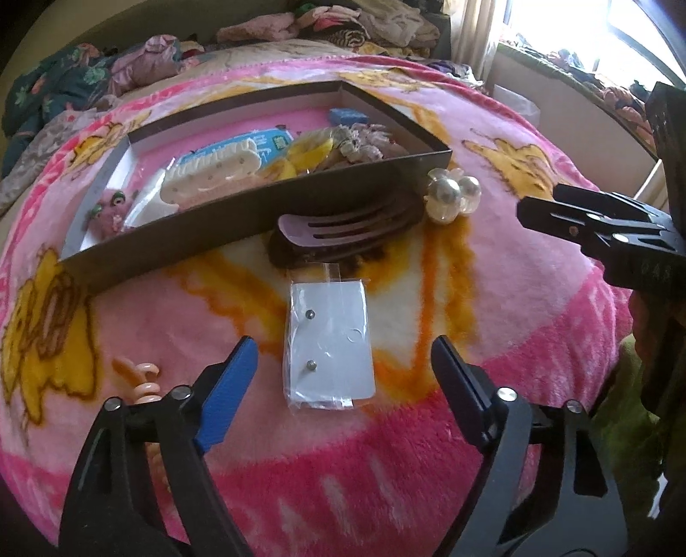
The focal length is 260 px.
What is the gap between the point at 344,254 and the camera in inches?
6.43

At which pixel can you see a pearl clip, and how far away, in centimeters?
(450, 195), 16.7 centimeters

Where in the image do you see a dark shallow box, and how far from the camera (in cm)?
(240, 214), 14.4 cm

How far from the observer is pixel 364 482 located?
0.097 m

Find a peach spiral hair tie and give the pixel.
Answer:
(144,381)

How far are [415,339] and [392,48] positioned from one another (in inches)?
70.08

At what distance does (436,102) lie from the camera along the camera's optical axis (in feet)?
1.196

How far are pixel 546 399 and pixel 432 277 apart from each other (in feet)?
0.385

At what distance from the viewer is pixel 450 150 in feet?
0.574

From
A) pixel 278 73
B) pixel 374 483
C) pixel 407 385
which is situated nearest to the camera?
pixel 374 483

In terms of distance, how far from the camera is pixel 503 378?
12.4cm

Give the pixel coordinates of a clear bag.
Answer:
(328, 347)

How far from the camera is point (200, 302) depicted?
13.7 centimetres

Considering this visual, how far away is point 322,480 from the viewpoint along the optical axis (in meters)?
0.096

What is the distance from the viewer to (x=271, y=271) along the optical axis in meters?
0.152

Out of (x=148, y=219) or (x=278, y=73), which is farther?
(x=278, y=73)

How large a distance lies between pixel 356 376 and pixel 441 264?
9.5cm

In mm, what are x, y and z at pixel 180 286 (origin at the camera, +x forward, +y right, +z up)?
(141, -100, -8)

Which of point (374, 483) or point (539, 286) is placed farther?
point (539, 286)

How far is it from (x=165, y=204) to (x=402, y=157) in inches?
6.76

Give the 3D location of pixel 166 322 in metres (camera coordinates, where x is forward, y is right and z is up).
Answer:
(0.128, -0.103, -0.029)
